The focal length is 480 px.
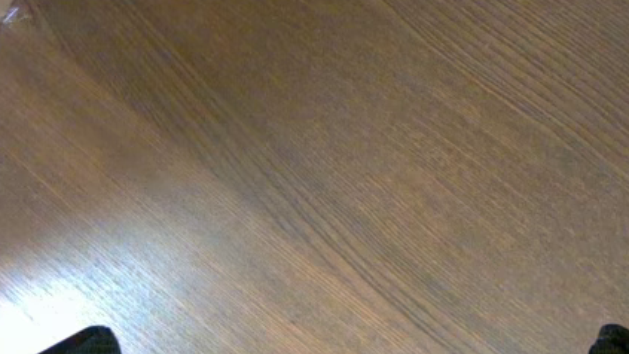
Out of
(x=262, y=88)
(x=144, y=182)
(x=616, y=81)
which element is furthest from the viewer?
(x=144, y=182)

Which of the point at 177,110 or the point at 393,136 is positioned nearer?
the point at 393,136

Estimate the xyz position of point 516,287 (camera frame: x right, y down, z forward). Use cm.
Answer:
(14.1, 7.7, 32.4)

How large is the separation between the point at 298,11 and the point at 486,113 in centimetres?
15.8

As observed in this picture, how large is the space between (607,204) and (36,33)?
46.6 cm

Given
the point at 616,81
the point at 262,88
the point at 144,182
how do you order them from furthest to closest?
the point at 144,182
the point at 262,88
the point at 616,81

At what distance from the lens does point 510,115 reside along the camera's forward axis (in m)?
0.32

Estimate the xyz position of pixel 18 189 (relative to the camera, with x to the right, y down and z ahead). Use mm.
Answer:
(-251, 11, 436)

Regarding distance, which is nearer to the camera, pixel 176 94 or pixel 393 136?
pixel 393 136

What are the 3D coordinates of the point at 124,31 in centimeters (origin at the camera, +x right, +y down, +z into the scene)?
(-15.1, -11.6, 40.3)

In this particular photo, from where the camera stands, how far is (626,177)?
302mm

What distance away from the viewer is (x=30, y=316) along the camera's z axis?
437 millimetres

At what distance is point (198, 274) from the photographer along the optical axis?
392 mm

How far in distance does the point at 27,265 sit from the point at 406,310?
1.066 ft

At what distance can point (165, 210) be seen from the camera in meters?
0.40

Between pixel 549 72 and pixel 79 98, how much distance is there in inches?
14.44

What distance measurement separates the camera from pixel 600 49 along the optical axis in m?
0.30

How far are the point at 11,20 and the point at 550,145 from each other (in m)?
0.45

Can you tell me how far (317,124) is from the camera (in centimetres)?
36.1

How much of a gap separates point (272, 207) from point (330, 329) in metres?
0.10

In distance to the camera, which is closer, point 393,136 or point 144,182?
point 393,136

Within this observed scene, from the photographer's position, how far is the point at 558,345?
0.32m

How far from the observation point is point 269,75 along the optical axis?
1.215 feet
